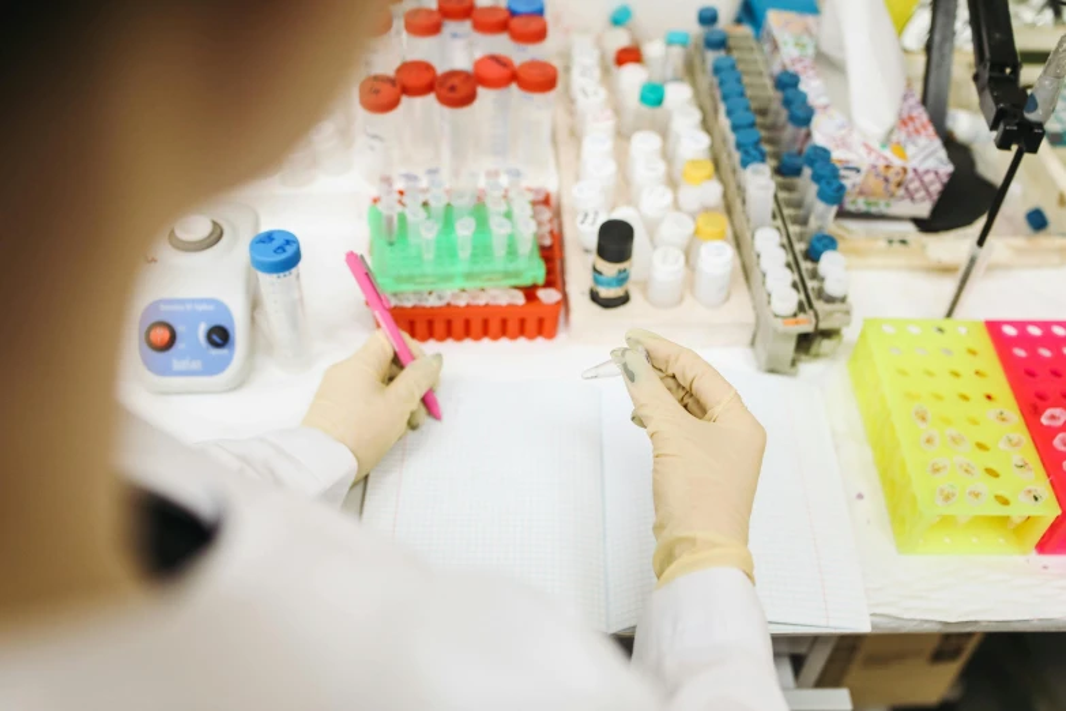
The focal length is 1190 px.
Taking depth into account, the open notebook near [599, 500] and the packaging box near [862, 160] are 416 mm apart.
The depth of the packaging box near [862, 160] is 1050 mm.
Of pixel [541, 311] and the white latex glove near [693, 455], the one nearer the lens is the white latex glove near [693, 455].
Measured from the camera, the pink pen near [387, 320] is 908 mm away.
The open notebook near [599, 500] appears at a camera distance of 855 mm.
